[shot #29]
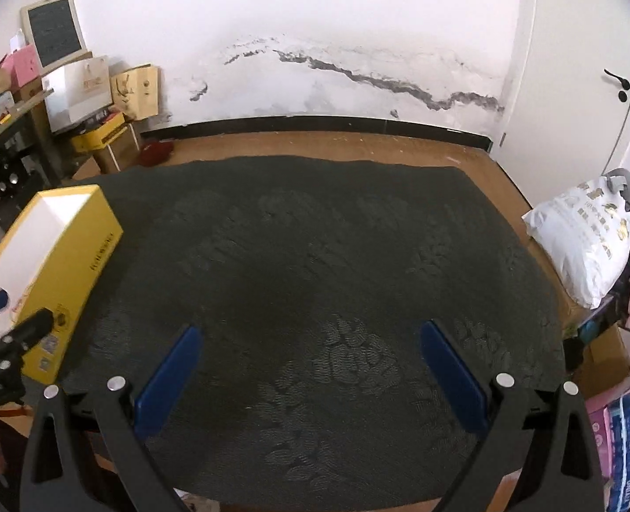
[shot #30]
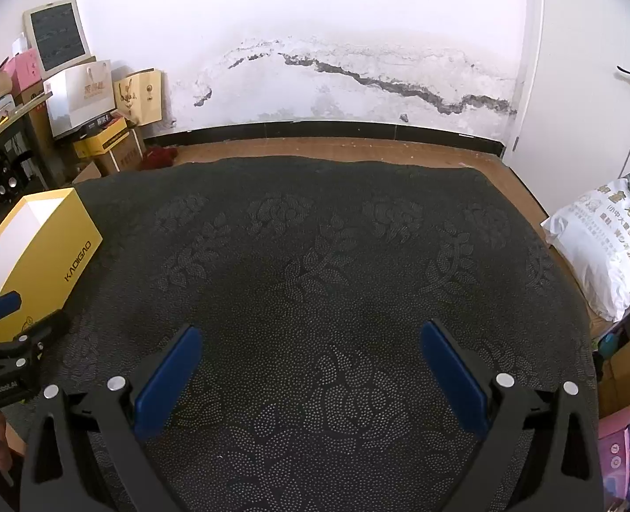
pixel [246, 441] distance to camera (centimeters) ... 18.5
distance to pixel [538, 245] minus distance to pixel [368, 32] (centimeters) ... -72.1
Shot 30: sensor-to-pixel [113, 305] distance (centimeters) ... 26.8
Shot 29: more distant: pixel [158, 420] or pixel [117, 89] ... pixel [117, 89]
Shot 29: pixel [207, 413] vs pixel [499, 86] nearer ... pixel [207, 413]
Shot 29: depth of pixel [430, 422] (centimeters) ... 23.1
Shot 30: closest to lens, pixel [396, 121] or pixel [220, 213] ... pixel [220, 213]
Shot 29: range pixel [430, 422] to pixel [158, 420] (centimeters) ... 27.2
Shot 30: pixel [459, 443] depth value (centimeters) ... 17.3
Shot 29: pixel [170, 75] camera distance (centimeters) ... 121.5
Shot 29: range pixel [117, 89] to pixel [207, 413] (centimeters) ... 185.4
